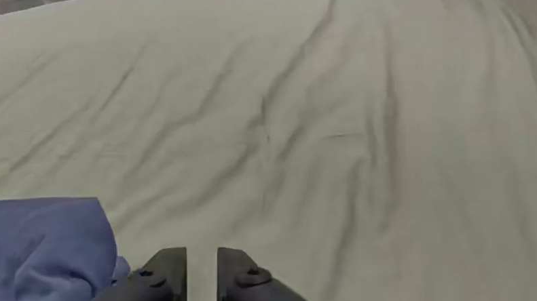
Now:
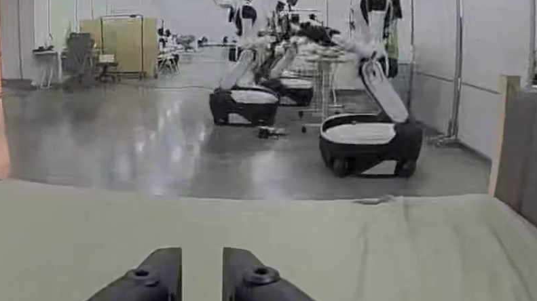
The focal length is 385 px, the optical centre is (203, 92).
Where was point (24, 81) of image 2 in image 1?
out of view
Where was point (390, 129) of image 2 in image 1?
out of view
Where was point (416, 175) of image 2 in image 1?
out of view
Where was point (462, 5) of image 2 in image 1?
out of view
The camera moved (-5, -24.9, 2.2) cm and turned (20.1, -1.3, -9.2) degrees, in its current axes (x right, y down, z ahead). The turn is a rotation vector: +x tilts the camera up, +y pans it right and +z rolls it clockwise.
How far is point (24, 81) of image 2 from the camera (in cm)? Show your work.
Same point in image 1: out of view, so can't triangulate
Depth ≈ 687.0 cm
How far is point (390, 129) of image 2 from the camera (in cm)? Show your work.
Same point in image 1: out of view, so can't triangulate
Depth ≈ 237.3 cm
